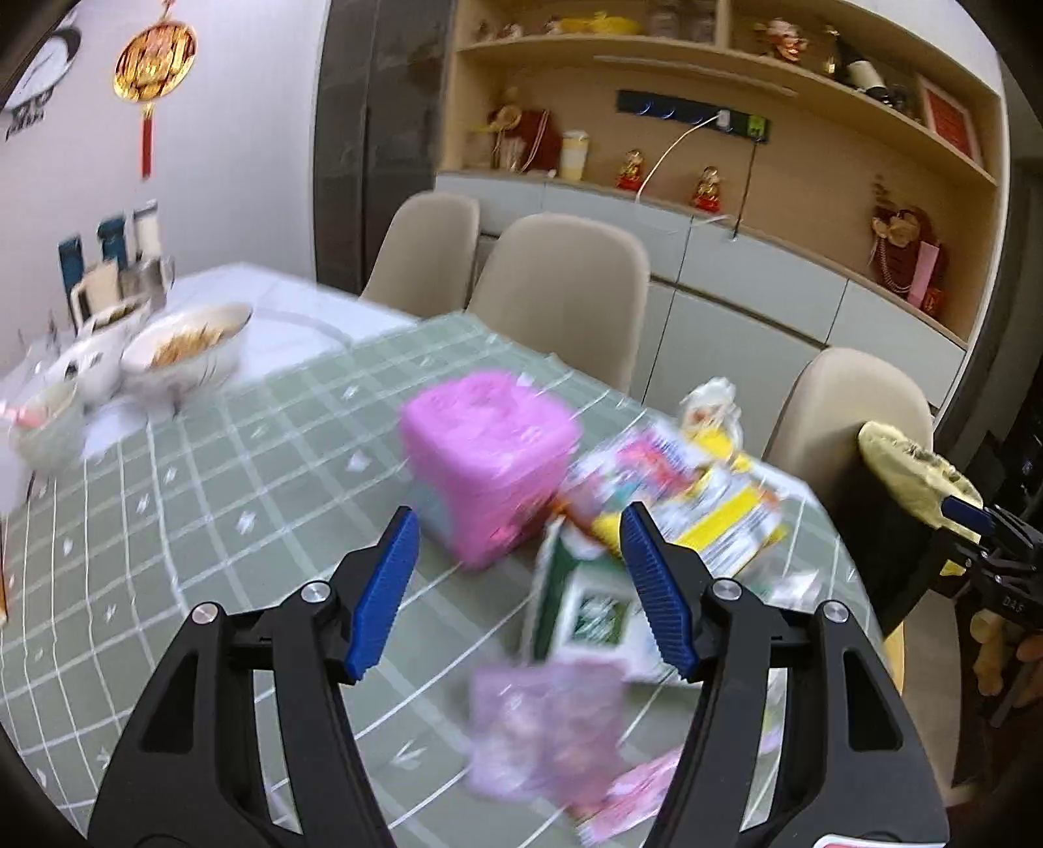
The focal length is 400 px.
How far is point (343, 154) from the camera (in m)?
1.311
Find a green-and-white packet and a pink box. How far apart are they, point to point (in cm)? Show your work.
Green-and-white packet: pixel (587, 606), depth: about 17.4 cm
Pink box: pixel (489, 456), depth: about 18.1 cm
Difference in the image plane: about 8.6 cm
Depth difference = 18.1 - 17.4 = 0.7 cm
Distance = sqrt(difference in the image plane^2 + depth difference^2) = sqrt(8.6^2 + 0.7^2) = 8.6 cm
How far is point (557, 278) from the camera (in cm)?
86.3
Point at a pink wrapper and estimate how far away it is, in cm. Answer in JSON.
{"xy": [547, 736], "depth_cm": 14.9}
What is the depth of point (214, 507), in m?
0.228
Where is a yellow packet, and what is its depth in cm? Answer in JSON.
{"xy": [703, 514], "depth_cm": 19.4}
